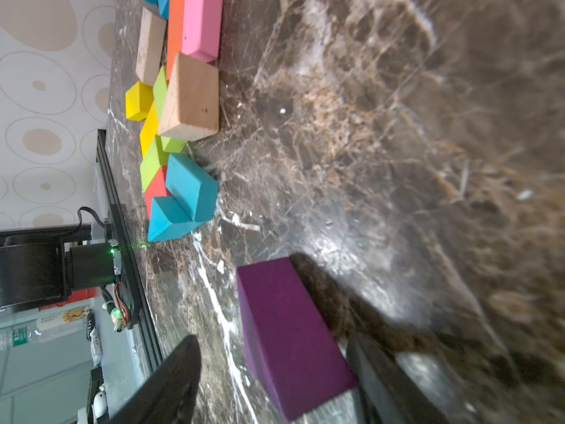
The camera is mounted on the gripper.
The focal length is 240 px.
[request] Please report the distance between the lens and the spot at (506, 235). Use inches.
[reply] 2.6
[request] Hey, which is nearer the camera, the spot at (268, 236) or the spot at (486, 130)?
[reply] spot at (486, 130)
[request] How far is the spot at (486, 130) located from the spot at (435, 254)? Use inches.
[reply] 1.4
